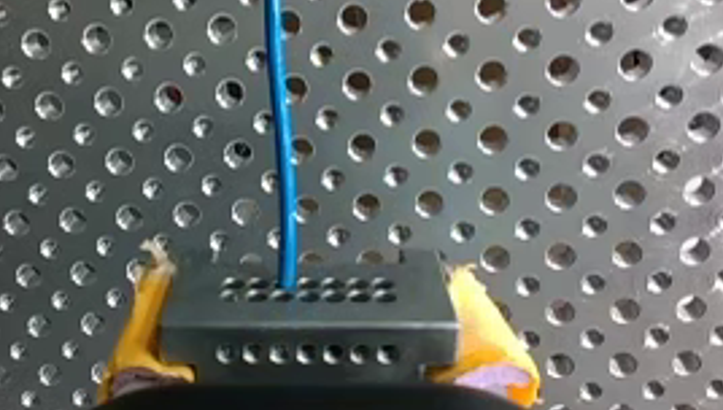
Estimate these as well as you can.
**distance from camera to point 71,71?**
25.4 centimeters

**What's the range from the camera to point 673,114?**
24.9 centimeters

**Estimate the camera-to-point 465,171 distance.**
26.0 centimeters

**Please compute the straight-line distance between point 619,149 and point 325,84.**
9.1 centimeters

